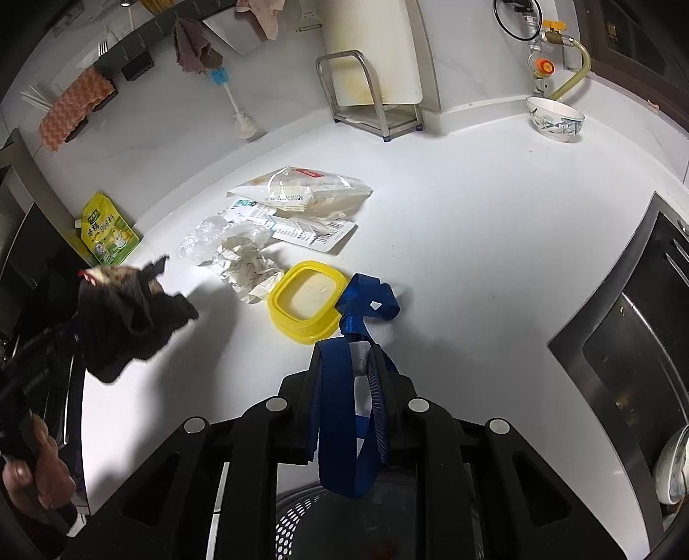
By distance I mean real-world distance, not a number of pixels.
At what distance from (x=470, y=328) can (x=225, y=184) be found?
1.702 feet

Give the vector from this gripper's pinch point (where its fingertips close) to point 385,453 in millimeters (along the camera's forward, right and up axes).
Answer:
(-65, 10, -8)

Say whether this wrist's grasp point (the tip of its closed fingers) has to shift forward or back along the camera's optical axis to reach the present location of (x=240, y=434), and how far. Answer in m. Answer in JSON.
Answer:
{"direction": "back", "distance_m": 0.068}

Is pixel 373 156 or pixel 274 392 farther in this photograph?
pixel 373 156

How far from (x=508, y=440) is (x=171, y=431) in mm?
268

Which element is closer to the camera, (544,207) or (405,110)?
(544,207)

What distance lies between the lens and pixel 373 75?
0.29 meters

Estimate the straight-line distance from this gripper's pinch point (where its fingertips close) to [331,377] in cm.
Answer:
2.5

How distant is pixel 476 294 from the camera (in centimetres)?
19.3

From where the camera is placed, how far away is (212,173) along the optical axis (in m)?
0.49

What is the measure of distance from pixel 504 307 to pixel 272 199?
24.9 centimetres

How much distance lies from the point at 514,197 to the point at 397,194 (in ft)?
0.46

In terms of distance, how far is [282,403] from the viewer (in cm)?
7.6

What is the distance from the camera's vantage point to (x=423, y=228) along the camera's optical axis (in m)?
0.25

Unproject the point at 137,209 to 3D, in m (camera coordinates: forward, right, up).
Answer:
(0.450, -0.485, 0.198)

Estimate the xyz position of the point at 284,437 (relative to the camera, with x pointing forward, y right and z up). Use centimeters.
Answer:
(6.7, -1.8, -4.2)

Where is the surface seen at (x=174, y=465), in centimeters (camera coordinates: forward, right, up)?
(4.9, -4.7, -4.7)

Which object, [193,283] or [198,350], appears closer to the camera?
[198,350]

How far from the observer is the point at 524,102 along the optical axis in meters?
0.35

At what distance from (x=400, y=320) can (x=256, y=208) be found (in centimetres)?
23.6

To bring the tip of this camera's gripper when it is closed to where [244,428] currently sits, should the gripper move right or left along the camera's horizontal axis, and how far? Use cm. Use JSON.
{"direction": "left", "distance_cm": 3.0}

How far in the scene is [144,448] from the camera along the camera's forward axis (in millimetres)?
181

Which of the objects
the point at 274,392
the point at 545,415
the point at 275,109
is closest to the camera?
the point at 545,415

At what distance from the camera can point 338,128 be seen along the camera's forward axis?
489mm

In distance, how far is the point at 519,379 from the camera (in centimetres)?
14.6

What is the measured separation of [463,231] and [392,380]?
7.63 inches

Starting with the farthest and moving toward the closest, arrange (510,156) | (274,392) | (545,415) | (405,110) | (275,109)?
(275,109), (405,110), (510,156), (274,392), (545,415)
